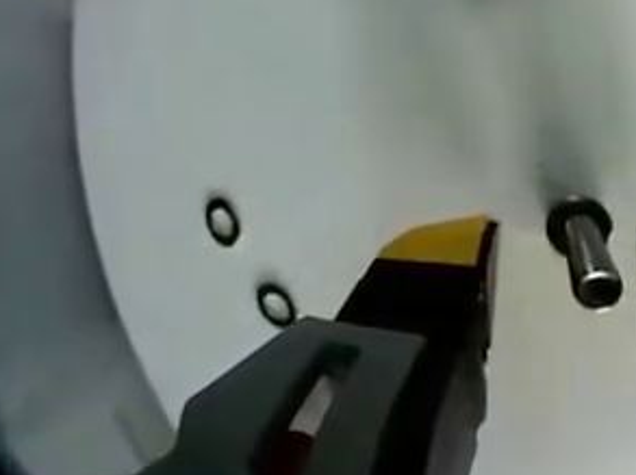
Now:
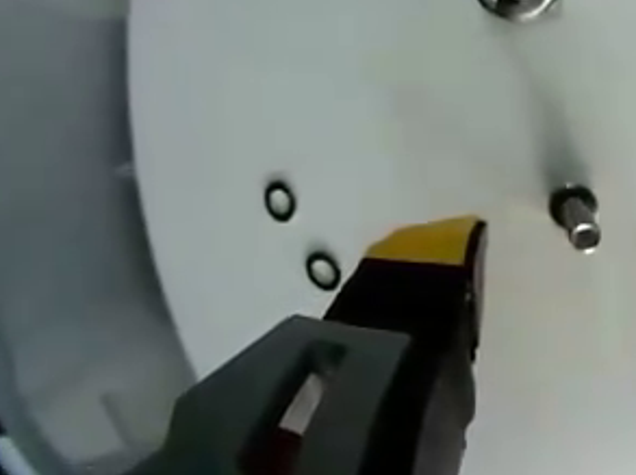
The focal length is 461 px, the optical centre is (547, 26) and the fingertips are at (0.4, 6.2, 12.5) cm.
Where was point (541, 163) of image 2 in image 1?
[532, 166]
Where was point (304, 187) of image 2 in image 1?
[249, 206]
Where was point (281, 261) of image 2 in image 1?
[229, 292]
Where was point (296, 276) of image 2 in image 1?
[248, 310]
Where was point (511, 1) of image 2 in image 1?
out of view
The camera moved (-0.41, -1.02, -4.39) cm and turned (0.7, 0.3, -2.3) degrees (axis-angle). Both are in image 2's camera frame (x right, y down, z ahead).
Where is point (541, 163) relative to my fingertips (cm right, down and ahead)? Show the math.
Same point in image 1: (532, 166)
Lens distortion: small
Corrected for the turn = (532, 166) rotated by (-0.7, -0.3, 2.3) degrees = (524, 171)
Disparity in x = 524 - 541 = -17 px
Pixels from centre = 524 - 547 = -23 px
Depth = (focal length · move right - pixels from centre · move ahead) / disparity = (461 · (-0.41) - (-23) · (-4.39)) / (-17) = (-189.01 - 100.97) / (-17) = -289.98 / (-17) = 17.1 cm
Right of the camera ≈ -0.2 cm
Down from the camera ≈ 5.3 cm
From the fingertips = (right, down, depth) - fingertips = (-0.2, 5.3, 17.1) - (0.4, 6.2, 12.5) = (-0.6, -0.9, 4.6) cm
If I closed now, would that point be between the fingertips? no
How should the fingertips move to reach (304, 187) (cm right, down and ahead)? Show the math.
Same point in image 1: (249, 206)
Lens distortion: too large to triangulate
Depth by eye ≈ 17.6 cm
Right of the camera ≈ -10.8 cm
Down from the camera ≈ 7.2 cm
From the fingertips = (right, down, depth) - fingertips = (-10.8, 7.2, 17.6) - (0.4, 6.2, 12.5) = (-11.2, 1.0, 5.1) cm
If I closed now, would that point be between the fingertips? no
